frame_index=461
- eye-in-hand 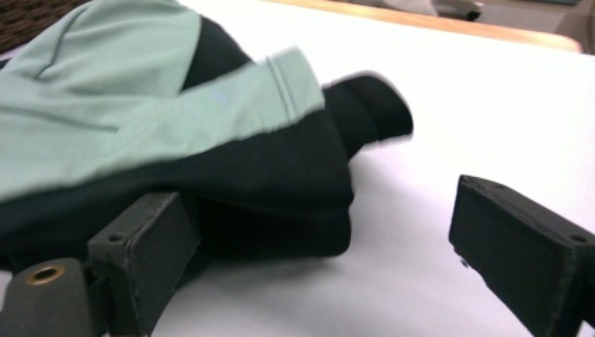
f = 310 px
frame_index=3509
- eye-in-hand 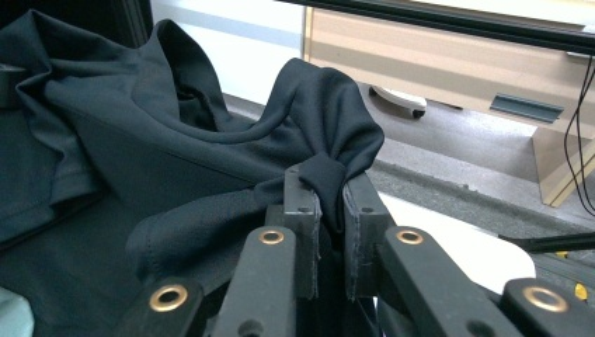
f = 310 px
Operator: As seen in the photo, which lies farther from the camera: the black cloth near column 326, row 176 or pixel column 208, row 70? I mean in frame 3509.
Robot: Pixel column 208, row 70.
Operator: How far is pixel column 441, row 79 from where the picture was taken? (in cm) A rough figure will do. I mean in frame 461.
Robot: 28 cm.
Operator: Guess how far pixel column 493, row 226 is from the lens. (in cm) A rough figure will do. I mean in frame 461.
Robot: 8 cm.
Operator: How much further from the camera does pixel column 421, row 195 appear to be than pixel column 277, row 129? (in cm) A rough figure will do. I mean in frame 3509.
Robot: 114 cm.
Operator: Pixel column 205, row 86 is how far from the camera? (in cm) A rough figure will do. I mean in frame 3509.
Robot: 20 cm.
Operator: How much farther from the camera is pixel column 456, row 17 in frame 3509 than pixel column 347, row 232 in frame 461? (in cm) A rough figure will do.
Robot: 62 cm.
